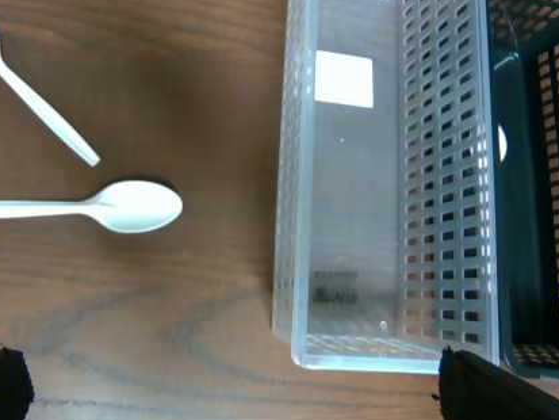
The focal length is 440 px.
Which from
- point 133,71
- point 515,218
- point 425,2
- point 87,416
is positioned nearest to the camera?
point 87,416

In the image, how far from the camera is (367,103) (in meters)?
0.386

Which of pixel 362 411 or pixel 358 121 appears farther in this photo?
pixel 358 121

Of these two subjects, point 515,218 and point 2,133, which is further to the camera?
point 515,218

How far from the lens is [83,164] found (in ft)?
1.002

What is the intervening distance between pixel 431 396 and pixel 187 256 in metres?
0.219

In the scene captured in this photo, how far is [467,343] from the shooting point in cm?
28.8

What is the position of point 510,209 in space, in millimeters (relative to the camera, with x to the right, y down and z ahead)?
(198, 0, 403)

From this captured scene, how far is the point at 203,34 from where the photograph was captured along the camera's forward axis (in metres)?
0.354

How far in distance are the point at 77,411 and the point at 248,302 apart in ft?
0.450

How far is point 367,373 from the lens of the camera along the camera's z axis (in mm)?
342

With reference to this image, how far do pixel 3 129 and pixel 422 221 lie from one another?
0.315m

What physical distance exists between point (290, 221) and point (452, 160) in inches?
5.00

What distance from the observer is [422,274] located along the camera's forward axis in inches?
13.29

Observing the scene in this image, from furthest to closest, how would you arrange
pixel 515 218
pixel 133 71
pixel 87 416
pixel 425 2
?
pixel 515 218
pixel 425 2
pixel 133 71
pixel 87 416

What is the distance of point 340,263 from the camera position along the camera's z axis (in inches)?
13.81

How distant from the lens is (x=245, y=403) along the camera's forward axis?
0.310 m

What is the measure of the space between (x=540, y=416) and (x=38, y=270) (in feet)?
0.974

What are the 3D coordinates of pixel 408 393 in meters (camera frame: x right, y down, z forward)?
(0.098, 0.142, 0.349)

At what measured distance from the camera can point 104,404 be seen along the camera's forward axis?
282 mm

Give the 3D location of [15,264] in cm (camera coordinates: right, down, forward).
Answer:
(-18.0, 3.7, 28.0)

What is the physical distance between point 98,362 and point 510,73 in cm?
43.3

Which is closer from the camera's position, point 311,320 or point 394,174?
point 311,320
